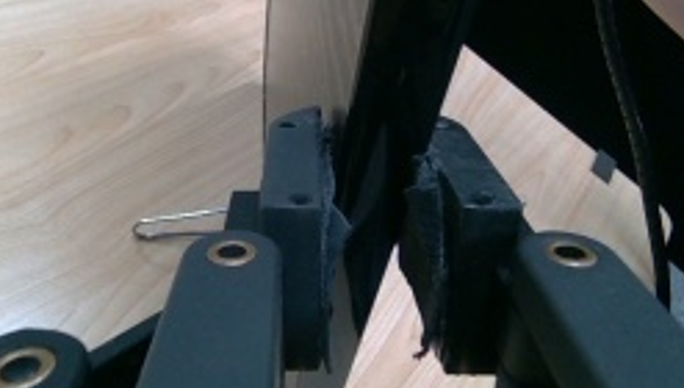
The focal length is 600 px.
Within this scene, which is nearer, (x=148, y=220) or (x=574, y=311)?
(x=574, y=311)

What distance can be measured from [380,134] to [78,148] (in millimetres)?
292

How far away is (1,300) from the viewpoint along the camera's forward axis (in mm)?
265

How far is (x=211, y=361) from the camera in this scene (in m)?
0.058

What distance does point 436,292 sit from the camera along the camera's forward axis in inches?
3.38

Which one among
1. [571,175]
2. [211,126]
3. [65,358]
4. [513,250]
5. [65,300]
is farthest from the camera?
[571,175]

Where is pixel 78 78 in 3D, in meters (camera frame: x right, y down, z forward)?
(-0.166, -0.073, 0.365)

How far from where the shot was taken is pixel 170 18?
44.3 cm

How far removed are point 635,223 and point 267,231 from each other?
1.808ft

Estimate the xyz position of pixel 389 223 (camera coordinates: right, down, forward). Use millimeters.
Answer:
(7, 4, 97)

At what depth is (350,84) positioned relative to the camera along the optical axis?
8.8cm

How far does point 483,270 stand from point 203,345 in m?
0.041

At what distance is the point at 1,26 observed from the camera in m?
0.362

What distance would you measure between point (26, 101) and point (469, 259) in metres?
0.329

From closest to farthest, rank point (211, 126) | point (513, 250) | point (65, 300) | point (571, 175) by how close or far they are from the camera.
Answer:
point (513, 250) < point (65, 300) < point (211, 126) < point (571, 175)

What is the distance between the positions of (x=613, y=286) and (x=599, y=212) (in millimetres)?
509

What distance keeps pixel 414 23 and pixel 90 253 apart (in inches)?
10.45

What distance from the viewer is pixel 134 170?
34.2cm

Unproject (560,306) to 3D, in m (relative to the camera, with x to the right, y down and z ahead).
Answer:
(0.024, 0.012, 0.068)

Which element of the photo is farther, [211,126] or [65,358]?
[211,126]

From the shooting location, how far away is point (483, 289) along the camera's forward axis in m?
0.085

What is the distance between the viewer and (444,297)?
0.086 meters

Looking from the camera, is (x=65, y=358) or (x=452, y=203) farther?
(x=452, y=203)
